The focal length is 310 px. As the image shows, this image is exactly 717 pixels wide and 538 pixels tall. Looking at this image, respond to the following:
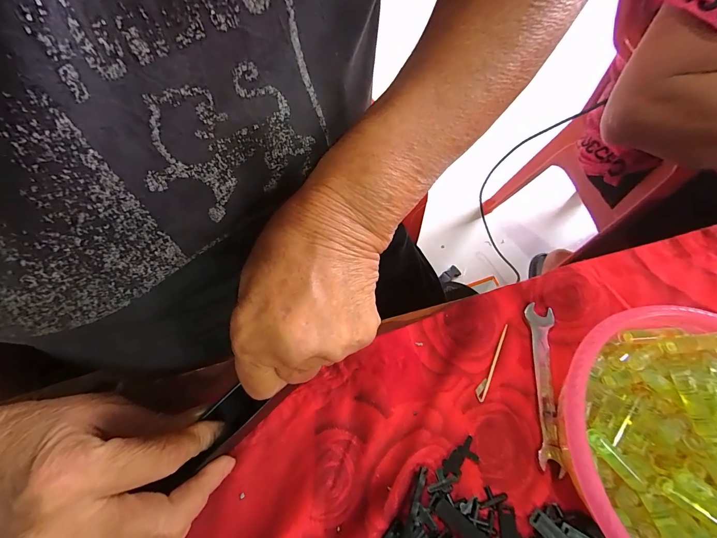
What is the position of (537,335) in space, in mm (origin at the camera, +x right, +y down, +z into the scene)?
(141, 53, 248)

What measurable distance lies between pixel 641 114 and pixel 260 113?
441mm

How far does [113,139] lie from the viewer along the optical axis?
0.384ft

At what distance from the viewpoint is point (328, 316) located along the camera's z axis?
0.15m

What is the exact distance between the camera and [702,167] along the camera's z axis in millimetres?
361

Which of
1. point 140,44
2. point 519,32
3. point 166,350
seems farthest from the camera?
point 166,350

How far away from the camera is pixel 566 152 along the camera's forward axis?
0.60 meters

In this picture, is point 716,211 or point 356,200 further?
point 716,211

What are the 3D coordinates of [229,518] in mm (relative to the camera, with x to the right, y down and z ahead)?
(-82, 158, 200)

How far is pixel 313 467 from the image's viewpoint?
0.21 m

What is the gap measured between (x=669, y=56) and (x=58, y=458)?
586 mm

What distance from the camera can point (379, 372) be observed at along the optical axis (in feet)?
0.76

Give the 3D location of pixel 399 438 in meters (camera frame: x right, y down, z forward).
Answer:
(0.028, 0.117, 0.217)

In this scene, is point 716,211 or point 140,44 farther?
point 716,211

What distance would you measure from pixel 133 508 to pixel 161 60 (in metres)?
0.20

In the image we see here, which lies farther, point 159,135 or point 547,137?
point 547,137

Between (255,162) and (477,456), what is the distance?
0.765ft

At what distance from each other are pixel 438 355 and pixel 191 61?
0.23 meters

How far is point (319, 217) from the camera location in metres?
0.16

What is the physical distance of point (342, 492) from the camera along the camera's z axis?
203 mm

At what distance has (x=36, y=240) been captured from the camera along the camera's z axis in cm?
11.8

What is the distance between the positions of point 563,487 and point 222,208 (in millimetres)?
275

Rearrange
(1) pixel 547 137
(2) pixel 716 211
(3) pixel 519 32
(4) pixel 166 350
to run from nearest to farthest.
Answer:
(3) pixel 519 32 → (4) pixel 166 350 → (2) pixel 716 211 → (1) pixel 547 137
